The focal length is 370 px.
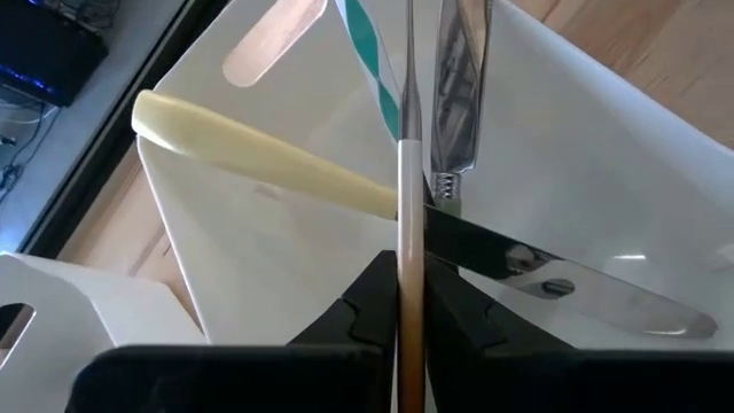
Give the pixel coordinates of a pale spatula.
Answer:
[264,161]

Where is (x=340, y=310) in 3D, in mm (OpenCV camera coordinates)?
(-6, 19, 71)

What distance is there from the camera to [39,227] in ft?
0.987

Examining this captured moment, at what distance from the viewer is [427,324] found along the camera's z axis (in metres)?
0.085

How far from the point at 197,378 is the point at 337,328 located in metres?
0.031

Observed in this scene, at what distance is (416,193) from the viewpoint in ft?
0.279

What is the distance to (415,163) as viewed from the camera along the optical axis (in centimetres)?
8.5

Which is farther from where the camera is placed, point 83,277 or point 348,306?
point 83,277

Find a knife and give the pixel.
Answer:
(539, 275)

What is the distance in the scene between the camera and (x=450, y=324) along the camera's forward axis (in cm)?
7.0

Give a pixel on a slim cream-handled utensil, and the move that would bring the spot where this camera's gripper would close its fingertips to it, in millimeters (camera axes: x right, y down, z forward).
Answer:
(410, 230), offset (-1, -14, -24)

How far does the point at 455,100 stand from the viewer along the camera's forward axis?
0.113 m

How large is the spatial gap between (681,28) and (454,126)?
9.2 centimetres

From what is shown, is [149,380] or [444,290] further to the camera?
[444,290]

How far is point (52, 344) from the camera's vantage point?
20.8 cm

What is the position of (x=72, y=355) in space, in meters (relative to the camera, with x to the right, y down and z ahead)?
(-0.174, 0.085, 0.215)

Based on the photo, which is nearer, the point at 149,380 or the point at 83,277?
the point at 149,380

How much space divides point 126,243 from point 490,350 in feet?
0.885

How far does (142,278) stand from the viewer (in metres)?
0.237

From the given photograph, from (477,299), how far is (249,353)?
0.051 metres
